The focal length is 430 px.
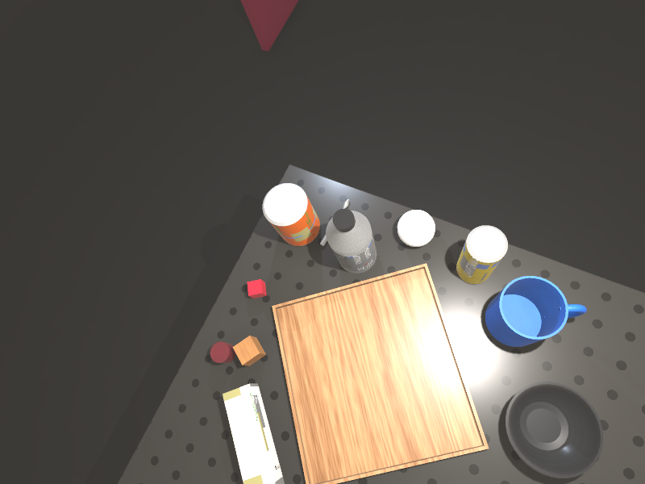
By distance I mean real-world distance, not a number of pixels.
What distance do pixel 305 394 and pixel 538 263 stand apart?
42.4 cm

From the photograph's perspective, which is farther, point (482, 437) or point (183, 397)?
point (183, 397)

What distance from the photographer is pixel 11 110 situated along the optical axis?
6.936ft

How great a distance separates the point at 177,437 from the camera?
69.6 centimetres

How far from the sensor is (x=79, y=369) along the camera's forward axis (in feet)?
5.263

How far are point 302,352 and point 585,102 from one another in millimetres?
1487

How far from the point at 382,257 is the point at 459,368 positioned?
0.695ft

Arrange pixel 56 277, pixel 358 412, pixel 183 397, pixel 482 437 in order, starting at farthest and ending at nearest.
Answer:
pixel 56 277
pixel 183 397
pixel 358 412
pixel 482 437

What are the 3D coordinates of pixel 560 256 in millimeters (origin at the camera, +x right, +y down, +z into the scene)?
(786, 49, 1407)

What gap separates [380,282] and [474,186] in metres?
0.981

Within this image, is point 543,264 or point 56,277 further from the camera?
point 56,277

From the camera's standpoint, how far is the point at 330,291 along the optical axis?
710mm

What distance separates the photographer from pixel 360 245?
0.612 m

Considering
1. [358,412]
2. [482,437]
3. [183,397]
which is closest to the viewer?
[482,437]

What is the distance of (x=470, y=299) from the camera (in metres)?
0.678

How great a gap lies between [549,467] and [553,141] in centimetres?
128.9

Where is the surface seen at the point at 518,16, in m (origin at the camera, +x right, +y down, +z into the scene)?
(0.797, -0.915, 1.732)

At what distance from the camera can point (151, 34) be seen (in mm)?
2098

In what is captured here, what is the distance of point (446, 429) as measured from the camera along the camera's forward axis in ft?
2.046

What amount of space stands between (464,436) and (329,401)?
0.204 metres

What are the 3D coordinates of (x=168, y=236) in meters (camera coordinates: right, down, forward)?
(-0.621, -0.021, 1.714)

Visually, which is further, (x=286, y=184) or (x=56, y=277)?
(x=56, y=277)

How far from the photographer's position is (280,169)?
5.626ft
